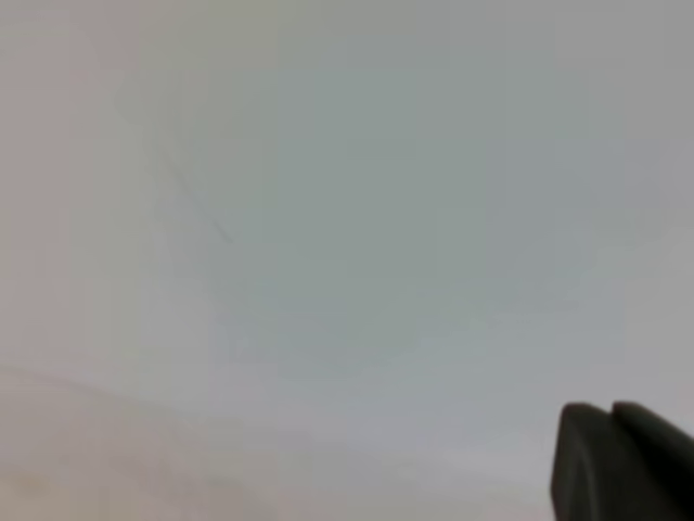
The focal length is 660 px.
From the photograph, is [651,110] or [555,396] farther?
[555,396]

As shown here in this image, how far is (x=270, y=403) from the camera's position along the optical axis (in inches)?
24.60

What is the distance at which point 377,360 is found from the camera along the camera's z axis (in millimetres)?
590

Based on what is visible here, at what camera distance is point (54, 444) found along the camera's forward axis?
60.7cm

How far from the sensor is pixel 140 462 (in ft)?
1.986

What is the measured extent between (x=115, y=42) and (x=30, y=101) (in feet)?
0.264

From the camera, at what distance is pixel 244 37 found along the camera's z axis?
0.417 m

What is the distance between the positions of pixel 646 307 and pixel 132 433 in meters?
0.470

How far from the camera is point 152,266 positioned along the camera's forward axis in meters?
0.532

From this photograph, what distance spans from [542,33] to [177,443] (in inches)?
18.72

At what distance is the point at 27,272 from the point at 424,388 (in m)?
0.353

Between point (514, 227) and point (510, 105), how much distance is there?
3.76 inches

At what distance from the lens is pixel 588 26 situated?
39.1cm

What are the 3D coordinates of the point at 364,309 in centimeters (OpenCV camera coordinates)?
(2.5, 2.5, 55.5)

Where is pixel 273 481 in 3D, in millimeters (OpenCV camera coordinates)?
(-57, 187, 616)

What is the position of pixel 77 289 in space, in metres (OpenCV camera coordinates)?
(-0.214, 0.008, 0.551)

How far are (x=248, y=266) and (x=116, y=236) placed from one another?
105 mm

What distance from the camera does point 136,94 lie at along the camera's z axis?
45.4cm

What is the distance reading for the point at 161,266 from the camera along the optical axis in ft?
1.744

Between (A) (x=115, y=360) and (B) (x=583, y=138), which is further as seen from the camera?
(A) (x=115, y=360)

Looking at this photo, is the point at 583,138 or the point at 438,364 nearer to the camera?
the point at 583,138
